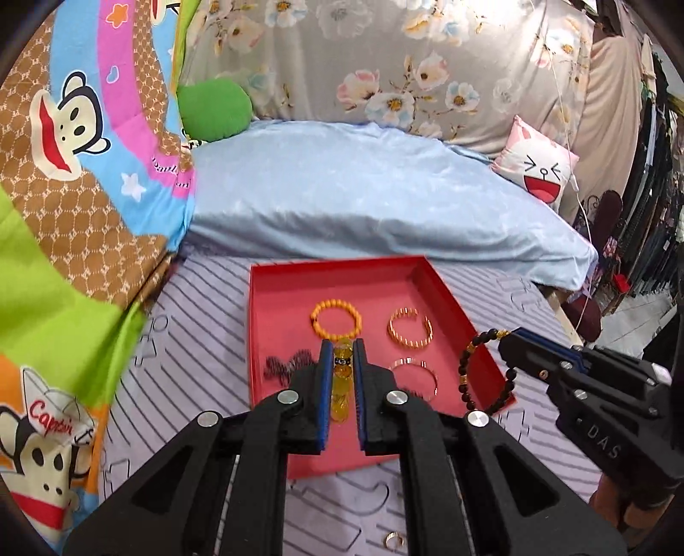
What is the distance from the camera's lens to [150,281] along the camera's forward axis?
31.8 cm

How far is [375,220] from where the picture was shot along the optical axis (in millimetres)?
464

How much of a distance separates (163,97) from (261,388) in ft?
2.265

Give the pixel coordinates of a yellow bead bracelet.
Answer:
(340, 385)

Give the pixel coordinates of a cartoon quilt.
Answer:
[64, 213]

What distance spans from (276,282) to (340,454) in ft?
0.717

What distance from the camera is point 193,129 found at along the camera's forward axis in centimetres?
70.2

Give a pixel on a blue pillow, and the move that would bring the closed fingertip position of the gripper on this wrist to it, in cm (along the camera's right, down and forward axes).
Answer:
[364, 205], offset (4.2, -17.3, 35.9)

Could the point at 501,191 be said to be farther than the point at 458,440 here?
Yes

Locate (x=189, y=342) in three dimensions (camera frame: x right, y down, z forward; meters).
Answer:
(-0.180, 0.076, 0.265)

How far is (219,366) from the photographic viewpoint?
252 mm

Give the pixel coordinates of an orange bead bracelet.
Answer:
(336, 321)

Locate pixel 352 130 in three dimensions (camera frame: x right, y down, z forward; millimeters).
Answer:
(44, -611, 968)

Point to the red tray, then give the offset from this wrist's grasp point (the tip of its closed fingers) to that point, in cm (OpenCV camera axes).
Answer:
[273,294], offset (-9.0, -1.3, 20.7)

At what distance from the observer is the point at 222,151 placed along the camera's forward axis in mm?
677

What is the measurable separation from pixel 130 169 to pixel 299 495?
52.8cm

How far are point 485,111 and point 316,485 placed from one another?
1407mm

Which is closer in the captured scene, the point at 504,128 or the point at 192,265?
the point at 192,265

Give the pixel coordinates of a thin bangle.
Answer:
(417, 377)

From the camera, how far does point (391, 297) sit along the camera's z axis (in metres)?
0.361

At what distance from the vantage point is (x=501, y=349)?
135 mm

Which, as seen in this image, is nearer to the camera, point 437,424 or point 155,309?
point 437,424

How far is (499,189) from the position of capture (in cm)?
79.7
